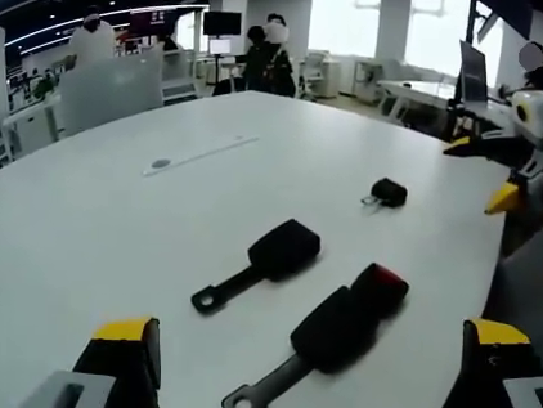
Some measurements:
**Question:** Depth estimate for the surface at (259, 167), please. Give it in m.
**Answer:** 0.531 m.

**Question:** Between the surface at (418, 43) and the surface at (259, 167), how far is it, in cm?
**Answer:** 435.3 cm.

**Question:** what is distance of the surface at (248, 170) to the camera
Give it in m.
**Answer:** 0.518 m.

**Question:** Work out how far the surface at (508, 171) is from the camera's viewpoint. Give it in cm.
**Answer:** 52.8 cm.

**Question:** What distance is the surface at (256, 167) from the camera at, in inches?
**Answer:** 20.9 in.

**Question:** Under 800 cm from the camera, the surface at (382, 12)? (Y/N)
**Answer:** Y.

